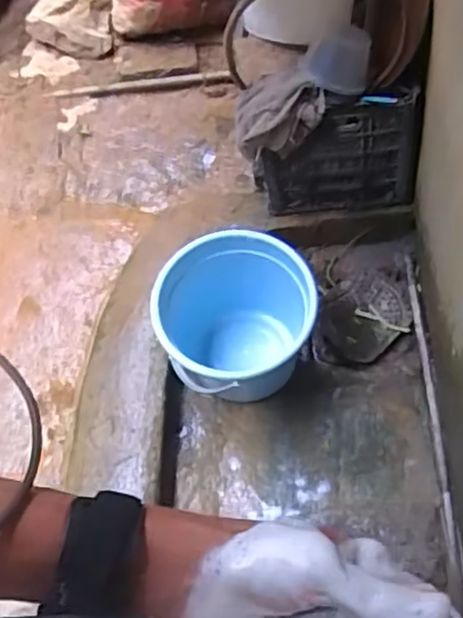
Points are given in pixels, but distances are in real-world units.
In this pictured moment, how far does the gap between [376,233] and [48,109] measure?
3.558 feet

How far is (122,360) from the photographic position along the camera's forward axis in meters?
1.453

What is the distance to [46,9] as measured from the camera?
80.02 inches

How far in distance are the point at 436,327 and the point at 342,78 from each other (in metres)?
0.539

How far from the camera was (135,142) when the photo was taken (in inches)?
76.09

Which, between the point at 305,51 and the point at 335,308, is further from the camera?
the point at 335,308

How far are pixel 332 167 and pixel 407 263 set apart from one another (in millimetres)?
304

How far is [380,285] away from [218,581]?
132.7 cm

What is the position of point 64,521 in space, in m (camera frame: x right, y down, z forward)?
(-0.081, 0.107, 0.330)

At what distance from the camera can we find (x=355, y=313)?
1.548 metres

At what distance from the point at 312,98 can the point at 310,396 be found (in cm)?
62.0

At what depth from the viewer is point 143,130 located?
6.463ft

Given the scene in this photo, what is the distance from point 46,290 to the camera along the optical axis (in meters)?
1.679

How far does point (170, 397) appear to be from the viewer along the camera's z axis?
151.5cm

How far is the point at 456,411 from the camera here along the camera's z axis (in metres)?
1.297

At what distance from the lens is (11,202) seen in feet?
6.034

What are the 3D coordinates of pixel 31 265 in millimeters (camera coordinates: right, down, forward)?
(-486, -101, 1710)

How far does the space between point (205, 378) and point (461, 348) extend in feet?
1.577

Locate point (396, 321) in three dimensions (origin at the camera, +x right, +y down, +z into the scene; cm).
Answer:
(40.5, 3.3, 153.1)
